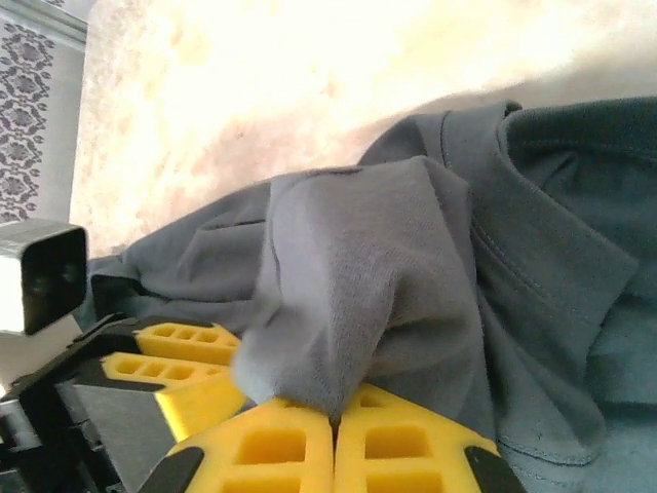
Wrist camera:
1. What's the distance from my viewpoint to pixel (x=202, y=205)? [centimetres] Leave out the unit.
36.3
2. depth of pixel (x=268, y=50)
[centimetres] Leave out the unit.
31.8
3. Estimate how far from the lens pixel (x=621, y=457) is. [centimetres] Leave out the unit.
13.6
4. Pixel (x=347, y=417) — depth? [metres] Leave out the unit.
0.073
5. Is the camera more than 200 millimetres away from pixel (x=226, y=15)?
Yes.
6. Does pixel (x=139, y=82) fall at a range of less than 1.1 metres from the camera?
Yes.
